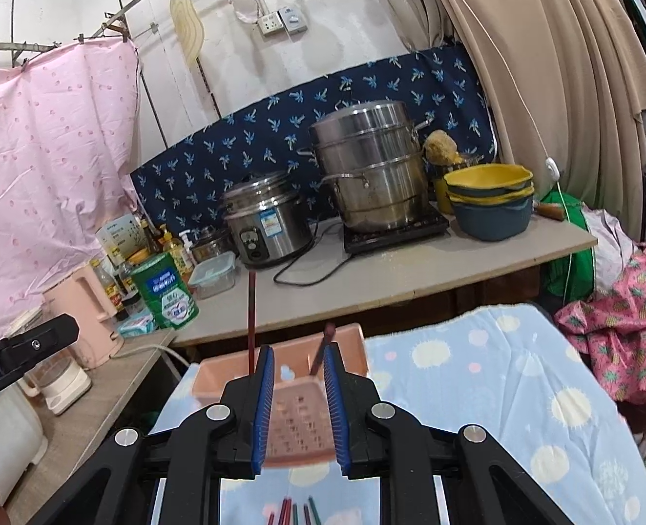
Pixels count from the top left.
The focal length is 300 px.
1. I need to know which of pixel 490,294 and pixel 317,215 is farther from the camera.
Pixel 317,215.
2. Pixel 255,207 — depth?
~84.9 cm.
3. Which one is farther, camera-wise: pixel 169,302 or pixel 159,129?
Pixel 159,129.
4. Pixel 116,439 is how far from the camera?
~5.3 cm.
